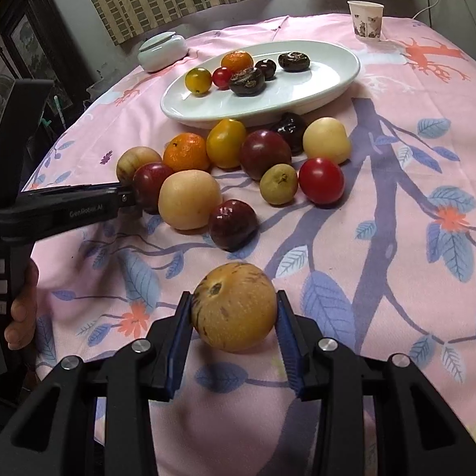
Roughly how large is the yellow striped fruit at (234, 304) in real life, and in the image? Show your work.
Actual size ≈ 4.1 cm
Edge pixels: (228, 352), (241, 261)
Size in pixels = √((241 − 228)² + (352 − 261)²) = 92 px
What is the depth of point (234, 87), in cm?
26.7
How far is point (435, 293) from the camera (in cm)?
10.5
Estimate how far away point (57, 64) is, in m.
1.029
